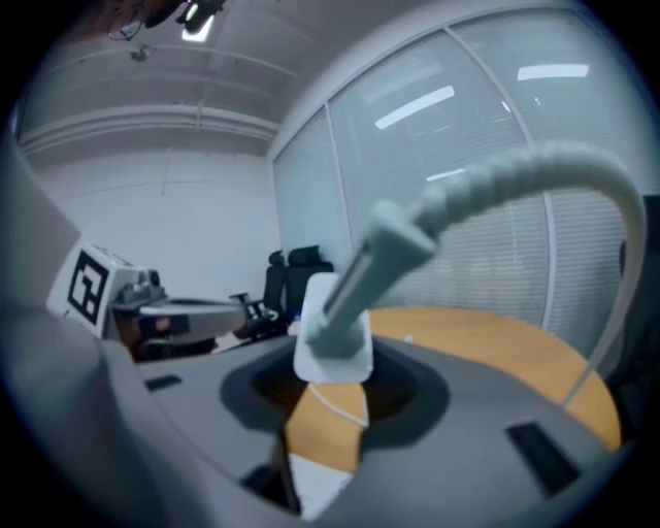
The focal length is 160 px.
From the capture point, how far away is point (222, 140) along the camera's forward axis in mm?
1536

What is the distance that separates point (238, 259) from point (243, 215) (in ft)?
1.832

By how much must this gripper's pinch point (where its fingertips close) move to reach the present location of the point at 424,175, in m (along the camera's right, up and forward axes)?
(0.465, 0.472, 0.550)

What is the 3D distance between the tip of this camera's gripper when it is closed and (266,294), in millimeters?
1835

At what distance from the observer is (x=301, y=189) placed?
1427mm

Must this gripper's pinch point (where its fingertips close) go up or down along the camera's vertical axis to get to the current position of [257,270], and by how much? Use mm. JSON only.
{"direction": "down", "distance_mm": 87}

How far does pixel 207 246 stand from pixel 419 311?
205.7 centimetres

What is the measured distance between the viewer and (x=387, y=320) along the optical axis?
2.232ft

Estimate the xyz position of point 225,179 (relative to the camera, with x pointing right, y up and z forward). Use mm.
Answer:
(-1355, 1005, 1603)

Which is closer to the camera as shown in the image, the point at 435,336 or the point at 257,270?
the point at 435,336

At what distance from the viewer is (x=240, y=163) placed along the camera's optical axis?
1715mm

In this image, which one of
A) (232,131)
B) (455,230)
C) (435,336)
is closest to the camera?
(435,336)

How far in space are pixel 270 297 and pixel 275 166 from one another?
1636 mm

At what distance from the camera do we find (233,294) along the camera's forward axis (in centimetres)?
163.8

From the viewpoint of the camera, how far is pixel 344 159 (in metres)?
0.994

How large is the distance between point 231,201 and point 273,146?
91.4 centimetres

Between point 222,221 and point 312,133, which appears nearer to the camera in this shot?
point 312,133

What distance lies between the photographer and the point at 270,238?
1909mm

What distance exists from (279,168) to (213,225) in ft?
3.415

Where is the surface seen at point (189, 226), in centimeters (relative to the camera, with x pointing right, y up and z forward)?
(-161.1, 37.3, 135.6)

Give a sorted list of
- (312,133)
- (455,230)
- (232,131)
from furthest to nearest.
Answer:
(232,131)
(312,133)
(455,230)

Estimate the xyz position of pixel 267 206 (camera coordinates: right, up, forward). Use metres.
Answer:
(-0.864, 0.700, 1.911)

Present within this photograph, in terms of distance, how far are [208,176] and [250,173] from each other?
53.8 centimetres

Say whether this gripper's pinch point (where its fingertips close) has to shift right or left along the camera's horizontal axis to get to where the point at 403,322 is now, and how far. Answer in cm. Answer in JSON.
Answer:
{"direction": "right", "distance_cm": 32.3}

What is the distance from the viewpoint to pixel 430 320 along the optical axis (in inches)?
23.24

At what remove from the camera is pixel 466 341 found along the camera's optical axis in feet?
1.265

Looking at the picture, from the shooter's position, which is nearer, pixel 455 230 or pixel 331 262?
pixel 455 230
